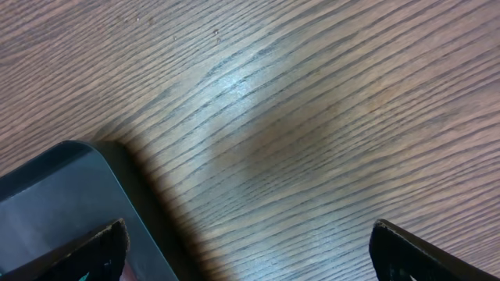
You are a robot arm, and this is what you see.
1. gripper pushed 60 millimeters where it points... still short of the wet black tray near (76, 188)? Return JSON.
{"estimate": true}
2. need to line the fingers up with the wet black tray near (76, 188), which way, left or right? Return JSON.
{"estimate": "left"}
